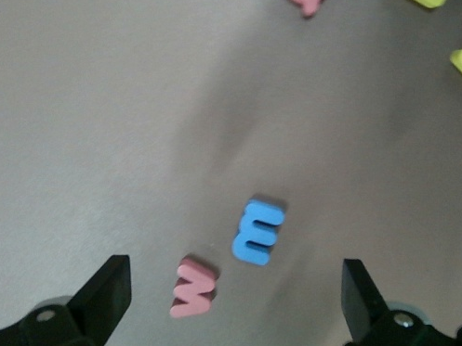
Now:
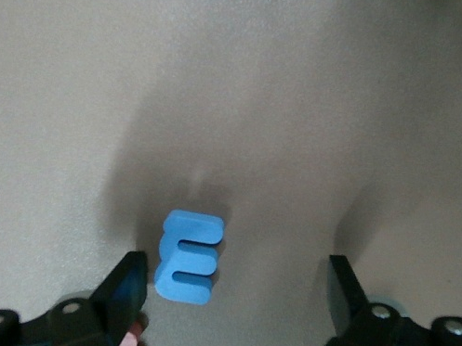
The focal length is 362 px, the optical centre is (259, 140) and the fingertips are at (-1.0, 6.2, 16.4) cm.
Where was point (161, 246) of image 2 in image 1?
[241, 222]
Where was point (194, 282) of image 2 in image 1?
[259, 249]
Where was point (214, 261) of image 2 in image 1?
[274, 236]
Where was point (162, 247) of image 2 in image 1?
[242, 223]
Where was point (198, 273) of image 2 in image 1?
[263, 243]
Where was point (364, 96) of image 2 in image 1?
[386, 139]
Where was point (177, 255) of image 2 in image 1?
[250, 230]
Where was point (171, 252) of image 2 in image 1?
[247, 227]
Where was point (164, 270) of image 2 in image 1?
[240, 239]
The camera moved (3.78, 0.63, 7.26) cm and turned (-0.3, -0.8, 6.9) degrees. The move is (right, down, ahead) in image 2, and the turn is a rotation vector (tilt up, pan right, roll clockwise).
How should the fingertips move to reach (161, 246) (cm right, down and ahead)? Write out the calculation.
Same point in image 1: (241, 222)
Lens distortion: small
With the camera's turn undone = (241, 222) rotated by (0.3, 0.8, -6.9) degrees = (256, 221)
Disparity in x = 256 − 161 = 95 px
Pixels from centre = 256 − 259 = -3 px
Depth = (focal length × move right − pixels from centre × move ahead) ÷ disparity = (362 × 3.78 − (-3) × 7.26) ÷ 95 = (1368.36 − (-21.78)) ÷ 95 = 1390.14 ÷ 95 = 14.6 cm
Right of the camera = (x − centre x) × depth ÷ focal length = (161 − 259) × 14.6 ÷ 362 = -4.0 cm
Down from the camera = (y − centre y) × depth ÷ focal length = (246 − 140) × 14.6 ÷ 362 = 4.3 cm
From the fingertips = (right, down, depth) − fingertips = (-4.0, 4.3, 14.6) − (-1.0, 6.2, 16.4) = (-3.0, -1.9, -1.8) cm
Between the fingers? no
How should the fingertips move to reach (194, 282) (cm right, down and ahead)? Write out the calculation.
Same point in image 1: (259, 249)
Lens distortion: small
With the camera's turn undone = (259, 249) rotated by (0.3, 0.8, -6.9) degrees = (277, 246)
Disparity in x = 277 − 194 = 83 px
Pixels from centre = 277 − 259 = 18 px
Depth = (focal length × move right − pixels from centre × move ahead) ÷ disparity = (362 × 3.78 − 18 × 7.26) ÷ 83 = (1368.36 − 130.68) ÷ 83 = 1237.68 ÷ 83 = 14.9 cm
Right of the camera = (x − centre x) × depth ÷ focal length = (194 − 259) × 14.9 ÷ 362 = -2.7 cm
Down from the camera = (y − centre y) × depth ÷ focal length = (282 − 140) × 14.9 ÷ 362 = 5.8 cm
From the fingertips = (right, down, depth) − fingertips = (-2.7, 5.8, 14.9) − (-1.0, 6.2, 16.4) = (-1.7, -0.4, -1.5) cm
Between the fingers? yes
